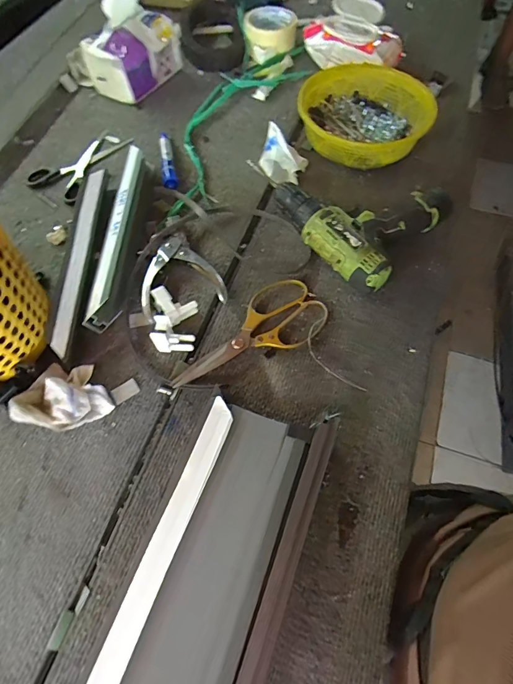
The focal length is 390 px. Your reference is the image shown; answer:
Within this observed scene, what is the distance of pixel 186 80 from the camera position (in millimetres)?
709

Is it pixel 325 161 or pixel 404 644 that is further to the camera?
pixel 325 161

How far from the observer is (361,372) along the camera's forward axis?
0.45m

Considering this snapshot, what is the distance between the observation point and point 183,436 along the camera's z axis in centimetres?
40.9

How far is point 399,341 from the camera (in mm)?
470

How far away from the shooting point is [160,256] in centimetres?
49.8

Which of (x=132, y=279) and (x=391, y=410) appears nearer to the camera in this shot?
(x=391, y=410)

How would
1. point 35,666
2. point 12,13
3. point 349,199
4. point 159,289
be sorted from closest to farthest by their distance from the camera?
point 35,666 < point 159,289 < point 349,199 < point 12,13

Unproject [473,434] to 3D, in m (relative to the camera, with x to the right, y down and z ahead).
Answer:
(0.842, 0.360, 1.511)

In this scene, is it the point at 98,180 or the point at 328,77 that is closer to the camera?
the point at 98,180

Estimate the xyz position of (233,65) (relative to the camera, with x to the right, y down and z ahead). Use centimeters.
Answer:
(-4.3, -53.1, 74.7)

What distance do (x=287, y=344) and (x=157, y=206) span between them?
292 millimetres

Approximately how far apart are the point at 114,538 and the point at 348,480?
23.3cm

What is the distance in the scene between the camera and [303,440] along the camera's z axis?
15.14 inches

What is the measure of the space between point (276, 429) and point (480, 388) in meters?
1.52

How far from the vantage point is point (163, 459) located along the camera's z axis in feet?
1.31

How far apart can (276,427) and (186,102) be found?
614mm

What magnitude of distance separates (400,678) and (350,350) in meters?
0.31

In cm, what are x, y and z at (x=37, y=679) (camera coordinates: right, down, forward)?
(-18.1, 27.9, 32.1)

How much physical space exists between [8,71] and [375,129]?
0.75m

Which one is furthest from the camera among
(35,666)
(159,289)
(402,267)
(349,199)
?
(349,199)

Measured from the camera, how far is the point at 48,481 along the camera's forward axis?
0.39 meters

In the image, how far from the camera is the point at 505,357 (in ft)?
5.51
